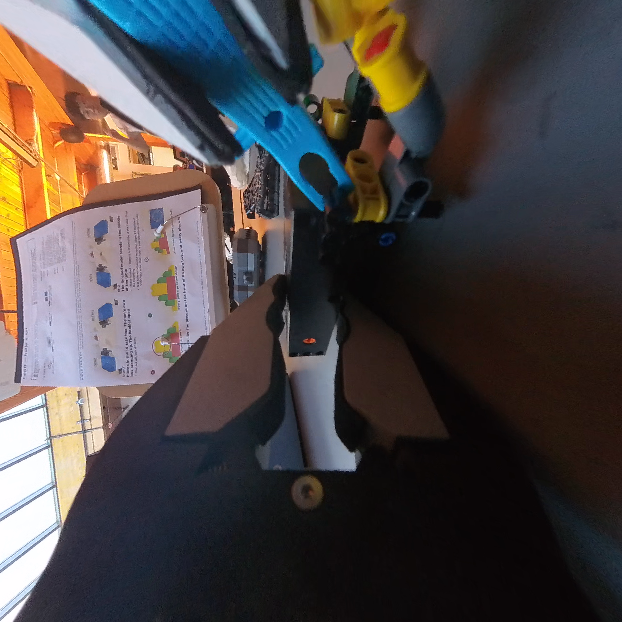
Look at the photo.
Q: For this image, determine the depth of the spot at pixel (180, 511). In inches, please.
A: approximately 1.9 in
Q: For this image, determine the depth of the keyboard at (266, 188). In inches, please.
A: approximately 10.3 in
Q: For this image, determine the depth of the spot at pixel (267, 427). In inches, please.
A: approximately 2.9 in
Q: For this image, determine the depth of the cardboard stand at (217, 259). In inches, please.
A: approximately 15.1 in
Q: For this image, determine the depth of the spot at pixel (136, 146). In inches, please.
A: approximately 157.3 in
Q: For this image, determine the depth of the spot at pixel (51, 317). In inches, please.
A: approximately 17.8 in
